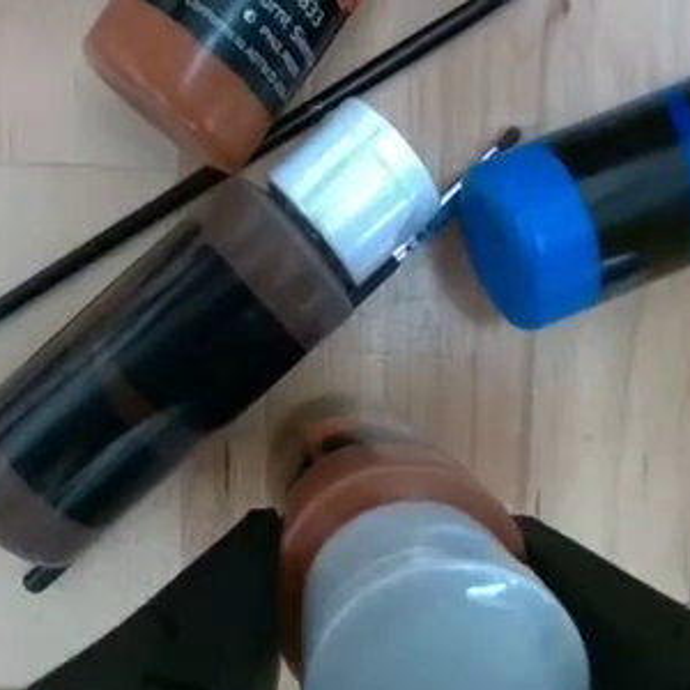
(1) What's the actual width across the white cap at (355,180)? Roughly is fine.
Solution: 22 millimeters
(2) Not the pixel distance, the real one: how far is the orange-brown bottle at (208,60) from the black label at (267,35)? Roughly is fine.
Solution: 11 millimeters
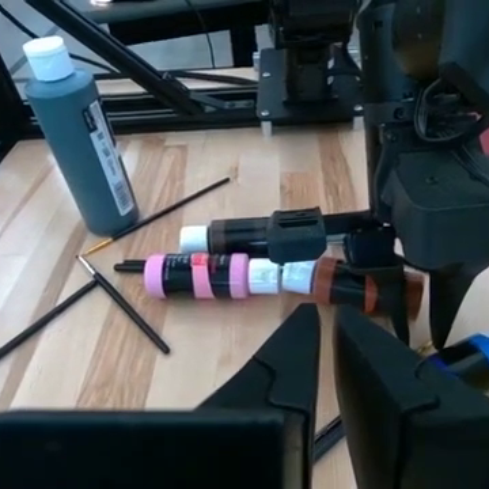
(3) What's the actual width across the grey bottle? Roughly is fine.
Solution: 47 millimeters
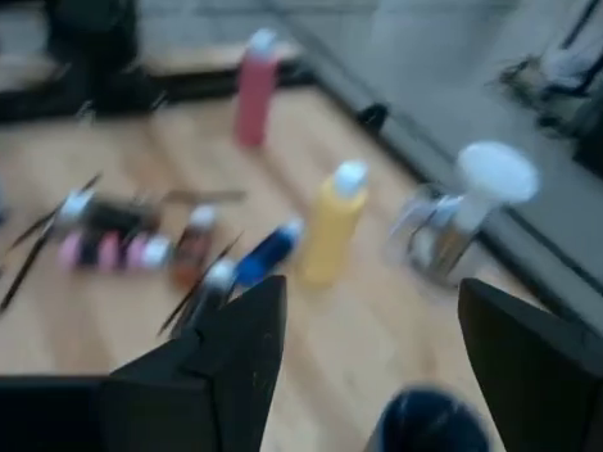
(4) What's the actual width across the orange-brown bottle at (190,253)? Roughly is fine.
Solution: 35 millimeters
